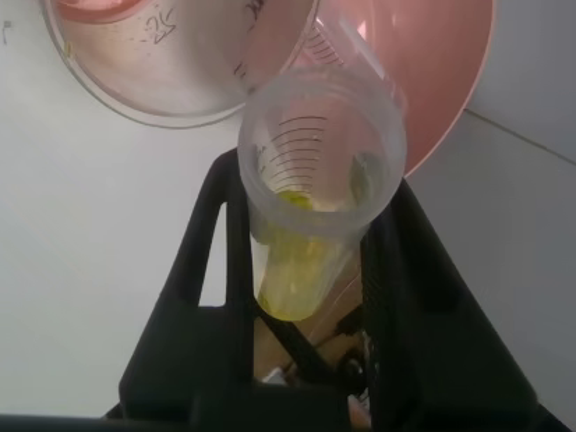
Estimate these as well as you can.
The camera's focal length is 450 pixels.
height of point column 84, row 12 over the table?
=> 0.0 in.
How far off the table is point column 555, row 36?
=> 2.9 in.
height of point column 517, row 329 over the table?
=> 5.4 in.
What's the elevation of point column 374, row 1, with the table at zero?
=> 0.8 in.
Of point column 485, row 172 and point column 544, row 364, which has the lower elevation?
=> Point column 485, row 172.
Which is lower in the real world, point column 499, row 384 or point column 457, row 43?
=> Point column 457, row 43.
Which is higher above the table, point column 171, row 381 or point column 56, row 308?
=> Point column 171, row 381.
